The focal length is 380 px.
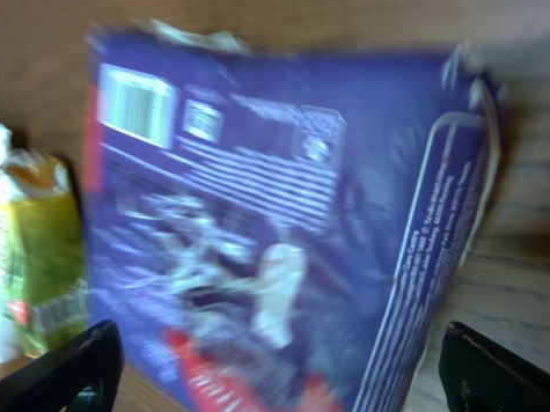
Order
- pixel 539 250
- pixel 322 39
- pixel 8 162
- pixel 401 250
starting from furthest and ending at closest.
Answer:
1. pixel 8 162
2. pixel 322 39
3. pixel 539 250
4. pixel 401 250

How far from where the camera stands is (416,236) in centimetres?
8.8

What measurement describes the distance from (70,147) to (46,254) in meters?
0.071

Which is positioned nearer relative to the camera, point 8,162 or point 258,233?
point 258,233

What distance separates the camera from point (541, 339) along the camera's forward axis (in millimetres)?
113

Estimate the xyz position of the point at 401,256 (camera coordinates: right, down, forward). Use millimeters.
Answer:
(30, 12, 89)

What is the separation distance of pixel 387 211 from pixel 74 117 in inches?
8.94

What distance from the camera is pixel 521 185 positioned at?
11.0cm

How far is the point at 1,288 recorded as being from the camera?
23.4 centimetres

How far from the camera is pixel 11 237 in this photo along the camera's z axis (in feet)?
0.743

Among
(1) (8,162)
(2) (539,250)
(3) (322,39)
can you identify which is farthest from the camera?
(1) (8,162)

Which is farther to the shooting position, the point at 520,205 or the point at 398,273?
the point at 520,205

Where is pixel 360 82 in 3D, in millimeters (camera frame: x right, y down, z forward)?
(20, -28, 85)

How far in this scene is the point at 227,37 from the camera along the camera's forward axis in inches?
6.36

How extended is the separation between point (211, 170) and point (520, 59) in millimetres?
93

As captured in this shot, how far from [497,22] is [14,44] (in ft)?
1.017

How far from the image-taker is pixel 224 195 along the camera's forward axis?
0.353 feet

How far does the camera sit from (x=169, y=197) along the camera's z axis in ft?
0.387

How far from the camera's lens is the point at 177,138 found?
113 mm

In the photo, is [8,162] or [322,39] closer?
[322,39]

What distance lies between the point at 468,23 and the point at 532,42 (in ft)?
0.060

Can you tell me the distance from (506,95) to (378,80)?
51 millimetres

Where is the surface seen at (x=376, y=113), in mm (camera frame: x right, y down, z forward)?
(23, -21, 85)
